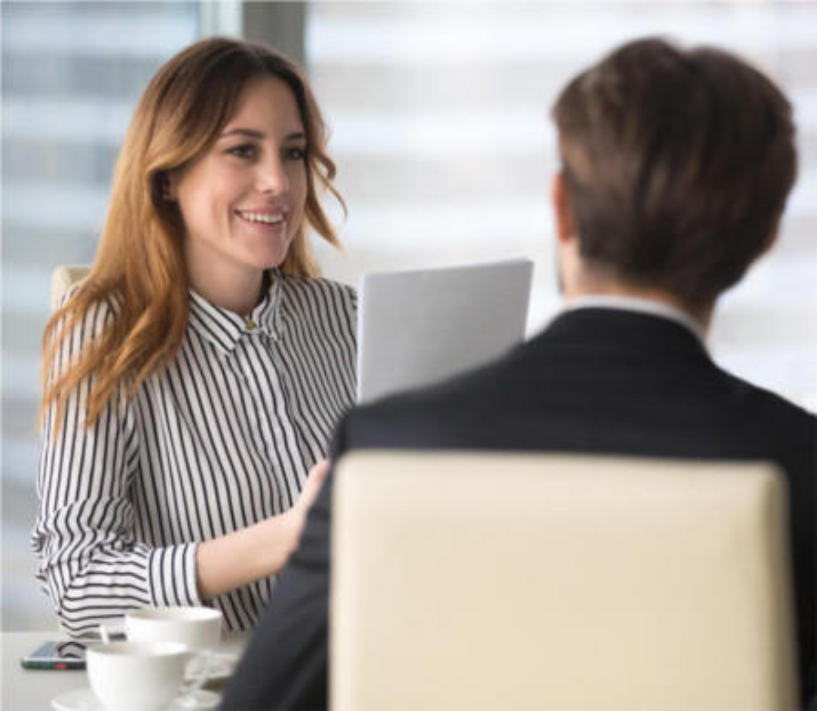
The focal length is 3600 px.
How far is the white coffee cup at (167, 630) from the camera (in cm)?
326.4
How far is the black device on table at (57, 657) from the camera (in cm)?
343.8
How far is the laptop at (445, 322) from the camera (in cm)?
351.2
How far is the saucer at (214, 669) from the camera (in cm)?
328.4
